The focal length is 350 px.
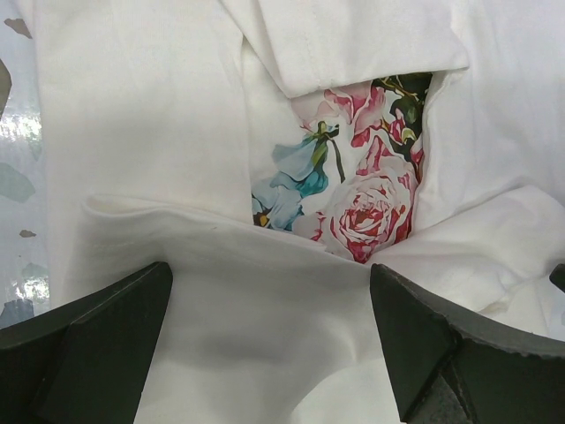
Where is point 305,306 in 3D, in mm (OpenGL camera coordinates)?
(8, -43, -161)

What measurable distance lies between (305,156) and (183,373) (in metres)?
0.114

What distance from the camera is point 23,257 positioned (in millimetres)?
135

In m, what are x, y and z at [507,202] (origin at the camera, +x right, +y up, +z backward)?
(0.119, 0.007, -0.185)

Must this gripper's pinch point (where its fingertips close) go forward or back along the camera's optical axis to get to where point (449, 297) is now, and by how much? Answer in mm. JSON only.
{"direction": "forward", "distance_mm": 24}

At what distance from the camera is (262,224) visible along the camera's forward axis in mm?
162

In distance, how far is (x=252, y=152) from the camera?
15.5 centimetres

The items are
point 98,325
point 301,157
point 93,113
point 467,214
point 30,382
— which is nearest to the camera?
point 30,382

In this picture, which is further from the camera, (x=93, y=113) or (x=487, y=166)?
(x=487, y=166)

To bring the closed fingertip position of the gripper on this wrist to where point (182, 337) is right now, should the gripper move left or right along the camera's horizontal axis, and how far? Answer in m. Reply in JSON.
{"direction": "left", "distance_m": 0.039}

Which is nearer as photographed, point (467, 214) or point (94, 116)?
point (94, 116)

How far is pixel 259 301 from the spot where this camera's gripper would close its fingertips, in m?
0.020

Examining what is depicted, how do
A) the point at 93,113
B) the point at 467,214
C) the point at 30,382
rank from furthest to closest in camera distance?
the point at 467,214 → the point at 93,113 → the point at 30,382

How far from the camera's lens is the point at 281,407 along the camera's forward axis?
0.174 m

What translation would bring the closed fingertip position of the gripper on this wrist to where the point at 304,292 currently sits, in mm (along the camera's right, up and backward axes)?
(16, -12, -12)

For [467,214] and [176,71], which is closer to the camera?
[176,71]

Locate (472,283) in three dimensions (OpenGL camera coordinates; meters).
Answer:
(0.095, -0.035, -0.176)

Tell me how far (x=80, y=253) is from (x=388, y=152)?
0.143m

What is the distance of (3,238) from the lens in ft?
0.434

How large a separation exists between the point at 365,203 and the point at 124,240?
4.43 inches

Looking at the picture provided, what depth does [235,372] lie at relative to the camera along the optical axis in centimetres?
16.3

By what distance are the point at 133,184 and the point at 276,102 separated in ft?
0.230

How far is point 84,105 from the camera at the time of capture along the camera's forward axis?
0.130m

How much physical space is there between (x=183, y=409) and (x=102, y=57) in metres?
0.155

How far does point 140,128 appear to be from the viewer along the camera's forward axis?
0.446 ft

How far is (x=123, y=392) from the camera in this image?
0.105m

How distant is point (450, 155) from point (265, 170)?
0.100 metres
